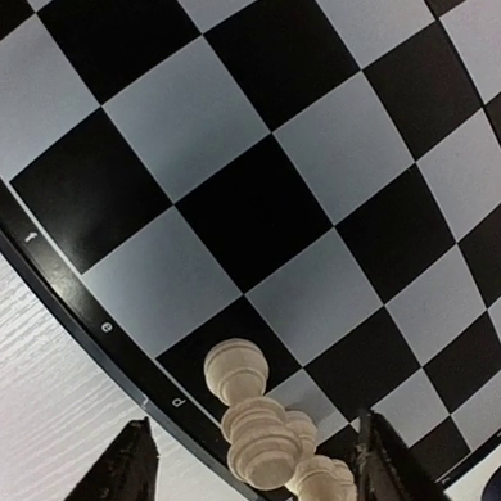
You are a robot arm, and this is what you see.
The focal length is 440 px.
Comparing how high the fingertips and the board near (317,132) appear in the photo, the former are lower.
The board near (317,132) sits 8.0 cm from the gripper's fingertips.
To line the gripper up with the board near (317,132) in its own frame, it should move 1.8 cm to the right and 5.6 cm up.
